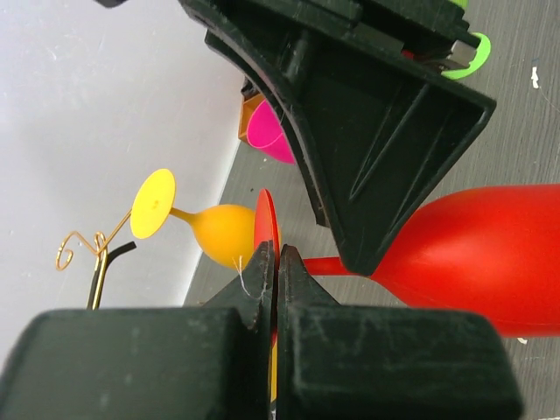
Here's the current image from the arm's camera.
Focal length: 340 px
1. Depth of the spot at (534, 55) from the viewer (inches)?
16.6 inches
2. What's the depth of the spot at (514, 311) in this frame (inches)?
5.7 inches
3. Checking: how far is the spot at (190, 151) from my camera right now (inches)?
29.0 inches
